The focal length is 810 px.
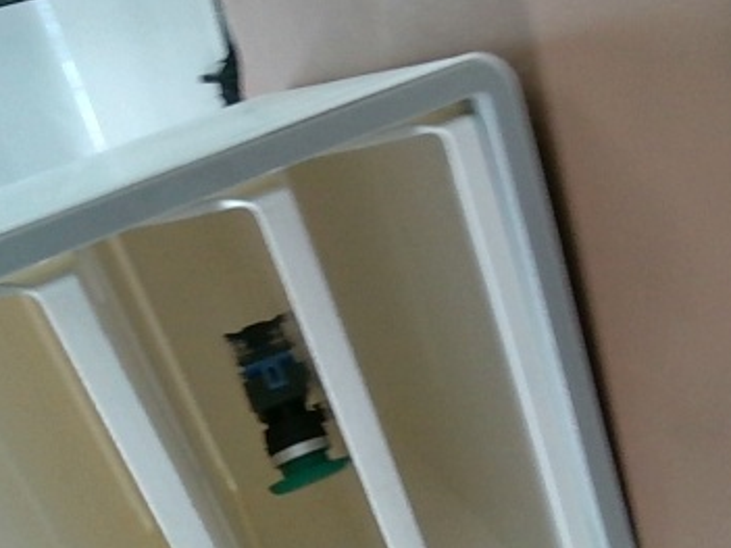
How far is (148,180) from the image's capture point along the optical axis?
0.235m

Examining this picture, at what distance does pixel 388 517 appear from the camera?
0.922 ft

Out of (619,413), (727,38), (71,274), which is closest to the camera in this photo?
(727,38)

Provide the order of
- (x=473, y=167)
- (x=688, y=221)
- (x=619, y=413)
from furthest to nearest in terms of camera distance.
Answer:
(x=619, y=413) > (x=473, y=167) > (x=688, y=221)

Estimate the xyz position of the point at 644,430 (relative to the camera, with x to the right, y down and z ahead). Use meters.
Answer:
(0.101, 0.056, 0.282)

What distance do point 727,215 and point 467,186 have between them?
3.71 inches

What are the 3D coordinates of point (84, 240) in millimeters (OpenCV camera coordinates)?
(-78, -9, 235)

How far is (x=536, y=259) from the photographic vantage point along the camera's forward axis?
27.9cm

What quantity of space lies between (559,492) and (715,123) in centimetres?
16.6

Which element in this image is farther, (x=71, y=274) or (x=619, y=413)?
(x=619, y=413)

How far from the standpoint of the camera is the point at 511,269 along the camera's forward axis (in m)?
0.284

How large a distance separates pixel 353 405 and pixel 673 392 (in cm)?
10.6

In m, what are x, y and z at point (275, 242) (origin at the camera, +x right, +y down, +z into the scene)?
(-0.027, -0.009, 0.255)

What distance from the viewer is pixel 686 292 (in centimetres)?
23.1

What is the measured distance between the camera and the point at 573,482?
307 mm

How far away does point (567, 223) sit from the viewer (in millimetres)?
283

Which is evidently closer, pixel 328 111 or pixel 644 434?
pixel 328 111

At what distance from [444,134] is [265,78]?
39.5cm

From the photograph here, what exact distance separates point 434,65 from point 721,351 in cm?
12.8

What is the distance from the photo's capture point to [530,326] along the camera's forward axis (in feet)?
0.948

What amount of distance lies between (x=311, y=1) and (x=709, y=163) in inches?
12.19

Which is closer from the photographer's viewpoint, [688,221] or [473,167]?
[688,221]

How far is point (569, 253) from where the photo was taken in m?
0.289
